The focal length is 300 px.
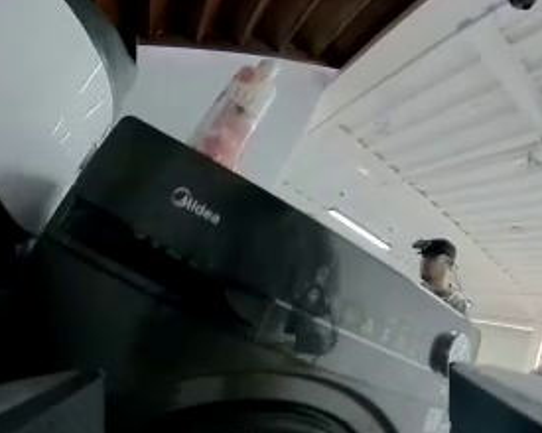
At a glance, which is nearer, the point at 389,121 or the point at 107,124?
the point at 107,124

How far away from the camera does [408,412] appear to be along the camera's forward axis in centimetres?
30.8

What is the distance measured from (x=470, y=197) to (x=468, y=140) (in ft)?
2.776

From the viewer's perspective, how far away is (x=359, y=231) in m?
4.311

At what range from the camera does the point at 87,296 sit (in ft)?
0.703

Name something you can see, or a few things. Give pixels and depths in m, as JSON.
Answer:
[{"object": "white slatted ceiling", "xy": [475, 121], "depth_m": 1.929}]

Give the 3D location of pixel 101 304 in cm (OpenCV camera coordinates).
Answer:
(-13.8, 7.0, 21.7)

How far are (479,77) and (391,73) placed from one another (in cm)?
60.7

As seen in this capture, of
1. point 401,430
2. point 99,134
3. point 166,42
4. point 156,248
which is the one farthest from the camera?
point 166,42

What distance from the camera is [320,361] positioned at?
0.895 ft

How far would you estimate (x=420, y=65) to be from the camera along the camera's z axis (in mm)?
1662

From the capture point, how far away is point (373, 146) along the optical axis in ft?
9.207

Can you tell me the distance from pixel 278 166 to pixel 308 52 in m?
0.829

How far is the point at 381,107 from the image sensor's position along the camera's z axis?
2301 millimetres

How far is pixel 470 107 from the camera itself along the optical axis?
6.097 ft

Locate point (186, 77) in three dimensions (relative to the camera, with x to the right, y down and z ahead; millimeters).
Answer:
(-504, -830, 1654)

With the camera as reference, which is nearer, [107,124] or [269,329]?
[269,329]

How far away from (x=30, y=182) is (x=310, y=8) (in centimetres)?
162.5
